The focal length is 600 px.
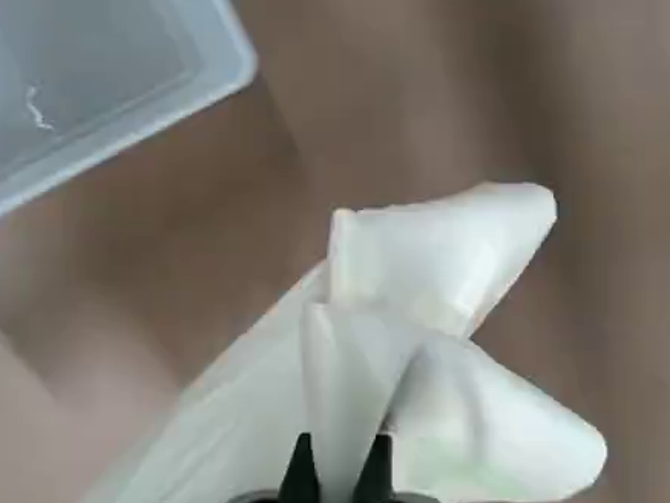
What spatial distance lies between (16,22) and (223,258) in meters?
0.196

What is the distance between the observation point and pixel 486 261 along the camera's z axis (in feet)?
0.597

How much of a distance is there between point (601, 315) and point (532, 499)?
469mm

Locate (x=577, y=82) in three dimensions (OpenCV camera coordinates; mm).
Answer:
(216, -151, 519)

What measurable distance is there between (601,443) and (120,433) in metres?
0.377

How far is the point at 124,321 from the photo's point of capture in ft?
1.437

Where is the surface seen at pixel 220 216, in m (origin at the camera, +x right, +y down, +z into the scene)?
(-0.083, -0.025, 0.445)

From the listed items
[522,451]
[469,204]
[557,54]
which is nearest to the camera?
[522,451]

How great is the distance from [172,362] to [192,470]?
28.2 cm

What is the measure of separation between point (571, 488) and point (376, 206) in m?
0.334

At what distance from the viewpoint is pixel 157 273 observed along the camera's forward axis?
43.9 centimetres

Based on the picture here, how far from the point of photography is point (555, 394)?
0.592 metres

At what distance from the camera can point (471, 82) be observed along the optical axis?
1.598 feet

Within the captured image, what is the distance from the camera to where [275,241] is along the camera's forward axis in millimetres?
464

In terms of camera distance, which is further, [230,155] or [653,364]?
[653,364]

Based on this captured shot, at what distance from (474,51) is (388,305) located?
0.375 metres

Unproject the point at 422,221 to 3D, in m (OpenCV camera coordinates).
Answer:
(0.027, -0.009, 0.181)

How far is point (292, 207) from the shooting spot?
0.462 meters

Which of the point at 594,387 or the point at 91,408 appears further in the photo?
the point at 594,387

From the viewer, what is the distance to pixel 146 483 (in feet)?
0.648

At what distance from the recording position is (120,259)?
16.88 inches

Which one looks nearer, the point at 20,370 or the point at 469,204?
the point at 469,204

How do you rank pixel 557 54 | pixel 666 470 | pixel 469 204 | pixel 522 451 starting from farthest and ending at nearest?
pixel 666 470 > pixel 557 54 > pixel 469 204 > pixel 522 451
